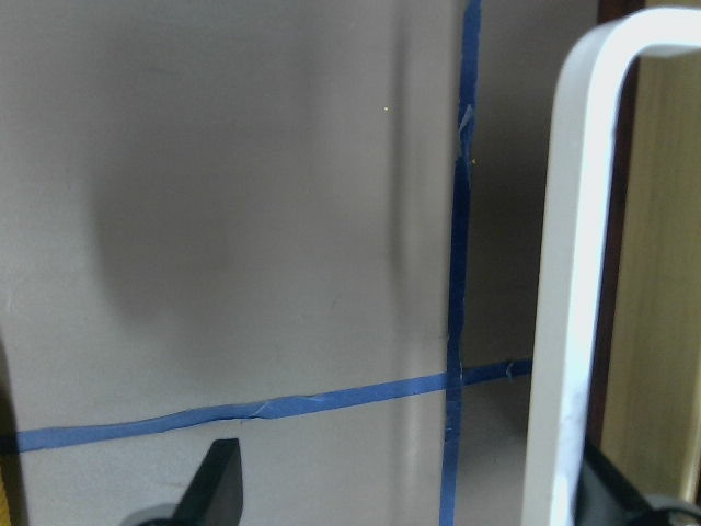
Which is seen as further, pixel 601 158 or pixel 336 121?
pixel 336 121

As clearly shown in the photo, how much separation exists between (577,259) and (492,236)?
154 millimetres

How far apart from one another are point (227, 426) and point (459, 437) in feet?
0.446

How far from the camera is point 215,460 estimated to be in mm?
131

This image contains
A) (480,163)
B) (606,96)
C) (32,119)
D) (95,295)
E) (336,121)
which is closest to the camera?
(606,96)

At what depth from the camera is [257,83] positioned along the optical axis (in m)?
0.224

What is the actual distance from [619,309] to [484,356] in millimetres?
131

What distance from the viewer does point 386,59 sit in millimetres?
241

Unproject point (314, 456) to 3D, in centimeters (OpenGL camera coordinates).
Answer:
(-2.0, -10.1, -26.9)

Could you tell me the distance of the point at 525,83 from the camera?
26.9 centimetres

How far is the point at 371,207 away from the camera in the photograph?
25.3cm

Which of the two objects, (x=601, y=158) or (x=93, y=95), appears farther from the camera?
(x=93, y=95)

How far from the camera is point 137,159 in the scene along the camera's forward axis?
8.41 inches

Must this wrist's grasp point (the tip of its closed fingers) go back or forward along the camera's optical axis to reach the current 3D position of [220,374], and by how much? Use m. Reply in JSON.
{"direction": "forward", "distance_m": 0.083}

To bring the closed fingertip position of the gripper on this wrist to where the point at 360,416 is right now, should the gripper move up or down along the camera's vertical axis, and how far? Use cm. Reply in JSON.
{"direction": "down", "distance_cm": 2.5}

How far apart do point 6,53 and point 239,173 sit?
97mm

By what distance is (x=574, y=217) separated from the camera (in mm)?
130

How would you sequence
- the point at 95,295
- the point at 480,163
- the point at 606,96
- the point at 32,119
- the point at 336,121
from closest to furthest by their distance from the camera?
1. the point at 606,96
2. the point at 32,119
3. the point at 95,295
4. the point at 336,121
5. the point at 480,163

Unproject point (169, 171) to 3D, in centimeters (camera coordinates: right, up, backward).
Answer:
(-7.9, 4.0, -21.9)

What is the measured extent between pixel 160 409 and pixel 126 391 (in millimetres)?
18

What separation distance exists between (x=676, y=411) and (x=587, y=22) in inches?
8.59

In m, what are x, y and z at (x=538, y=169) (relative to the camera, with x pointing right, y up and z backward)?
(0.103, 0.053, -0.283)

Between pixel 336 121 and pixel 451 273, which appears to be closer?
pixel 336 121

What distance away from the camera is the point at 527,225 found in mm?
287

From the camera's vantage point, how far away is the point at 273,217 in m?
0.238

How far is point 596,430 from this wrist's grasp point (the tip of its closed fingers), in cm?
7.5

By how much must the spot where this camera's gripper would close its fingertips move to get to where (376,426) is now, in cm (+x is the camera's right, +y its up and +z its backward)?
(0.0, -3.1, -11.9)
